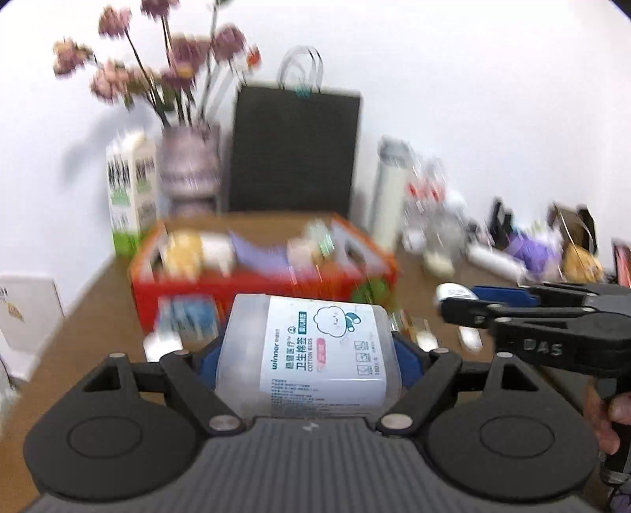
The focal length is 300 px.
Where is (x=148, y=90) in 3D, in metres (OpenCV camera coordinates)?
(-0.302, -0.321, 0.412)

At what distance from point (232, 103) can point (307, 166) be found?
238 mm

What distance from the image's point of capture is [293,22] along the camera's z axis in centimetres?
51.4

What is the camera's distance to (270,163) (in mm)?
558

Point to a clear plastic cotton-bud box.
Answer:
[312, 355]

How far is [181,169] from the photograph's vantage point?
0.504 m

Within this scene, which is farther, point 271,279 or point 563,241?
point 563,241

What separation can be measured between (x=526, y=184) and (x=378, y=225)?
0.707 meters

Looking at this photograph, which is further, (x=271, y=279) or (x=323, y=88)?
(x=323, y=88)

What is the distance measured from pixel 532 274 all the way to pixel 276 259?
611 millimetres

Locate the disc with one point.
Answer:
[454,292]

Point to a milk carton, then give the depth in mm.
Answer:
(130,197), 431 mm

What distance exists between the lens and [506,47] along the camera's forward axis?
60.3 cm

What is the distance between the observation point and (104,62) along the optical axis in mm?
444

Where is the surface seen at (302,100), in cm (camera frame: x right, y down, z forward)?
(-2.1, -32.4, 52.3)

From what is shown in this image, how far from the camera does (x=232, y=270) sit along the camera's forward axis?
446mm

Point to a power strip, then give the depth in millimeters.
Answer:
(497, 264), 582 millimeters

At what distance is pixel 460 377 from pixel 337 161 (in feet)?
1.794

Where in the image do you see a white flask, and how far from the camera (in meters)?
(389, 197), 0.578 meters

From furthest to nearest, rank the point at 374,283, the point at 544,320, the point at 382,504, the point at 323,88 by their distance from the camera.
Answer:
the point at 323,88, the point at 374,283, the point at 544,320, the point at 382,504

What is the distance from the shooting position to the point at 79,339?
263 mm

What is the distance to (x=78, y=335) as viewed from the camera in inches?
10.59

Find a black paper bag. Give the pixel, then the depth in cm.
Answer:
[294, 150], 55.6 cm
